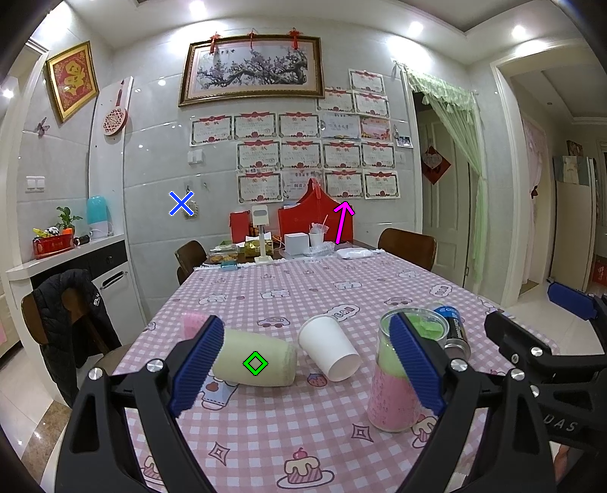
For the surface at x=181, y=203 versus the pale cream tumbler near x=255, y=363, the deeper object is the surface at x=181, y=203.
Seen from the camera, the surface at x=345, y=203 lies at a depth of 150.7 centimetres.
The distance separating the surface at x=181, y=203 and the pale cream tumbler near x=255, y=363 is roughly 134.3 centimetres.
